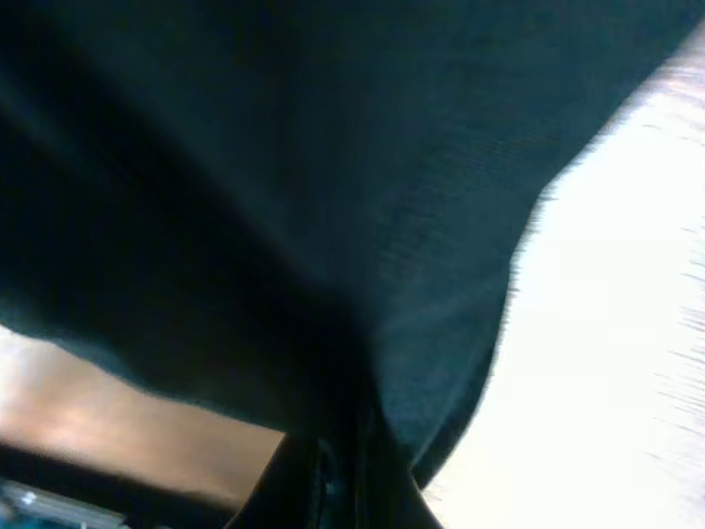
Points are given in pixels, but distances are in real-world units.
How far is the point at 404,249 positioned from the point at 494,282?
2.4 cm

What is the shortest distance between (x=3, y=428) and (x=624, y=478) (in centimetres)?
30.3

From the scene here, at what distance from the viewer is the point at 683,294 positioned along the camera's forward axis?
0.367ft

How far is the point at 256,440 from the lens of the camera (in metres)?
0.21

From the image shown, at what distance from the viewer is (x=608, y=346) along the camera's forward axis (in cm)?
12.8

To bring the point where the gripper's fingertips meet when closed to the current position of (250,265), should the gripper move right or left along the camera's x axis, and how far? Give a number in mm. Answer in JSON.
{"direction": "left", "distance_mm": 19}

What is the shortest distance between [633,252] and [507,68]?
2.03 inches

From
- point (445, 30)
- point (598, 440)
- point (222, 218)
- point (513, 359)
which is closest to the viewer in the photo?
point (445, 30)

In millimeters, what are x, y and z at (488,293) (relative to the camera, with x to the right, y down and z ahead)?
(33, 7, 120)

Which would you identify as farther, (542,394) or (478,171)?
(542,394)

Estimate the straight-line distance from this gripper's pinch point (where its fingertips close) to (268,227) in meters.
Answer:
0.05

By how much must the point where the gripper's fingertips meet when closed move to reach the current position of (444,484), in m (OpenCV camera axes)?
(0.045, 0.057, 0.107)

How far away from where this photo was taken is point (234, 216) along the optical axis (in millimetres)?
111

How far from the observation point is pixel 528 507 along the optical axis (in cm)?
20.6

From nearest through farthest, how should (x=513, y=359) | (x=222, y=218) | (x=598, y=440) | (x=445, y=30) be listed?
(x=445, y=30) → (x=222, y=218) → (x=513, y=359) → (x=598, y=440)

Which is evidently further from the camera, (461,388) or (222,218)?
(461,388)

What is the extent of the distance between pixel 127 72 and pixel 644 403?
0.16 metres

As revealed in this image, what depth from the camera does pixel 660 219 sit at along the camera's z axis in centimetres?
9.9

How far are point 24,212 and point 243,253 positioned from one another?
0.199 ft

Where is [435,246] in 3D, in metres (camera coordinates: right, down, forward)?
(0.019, -0.004, 0.112)

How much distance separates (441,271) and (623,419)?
83mm

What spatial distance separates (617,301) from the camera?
117mm

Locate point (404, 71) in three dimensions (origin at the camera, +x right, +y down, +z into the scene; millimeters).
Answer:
(9, -34, 83)

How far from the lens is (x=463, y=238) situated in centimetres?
10.9

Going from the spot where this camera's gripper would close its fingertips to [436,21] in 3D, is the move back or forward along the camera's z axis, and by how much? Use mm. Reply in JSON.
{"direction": "back", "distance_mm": 18}

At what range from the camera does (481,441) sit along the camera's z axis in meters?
0.17

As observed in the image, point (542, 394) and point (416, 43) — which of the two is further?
point (542, 394)
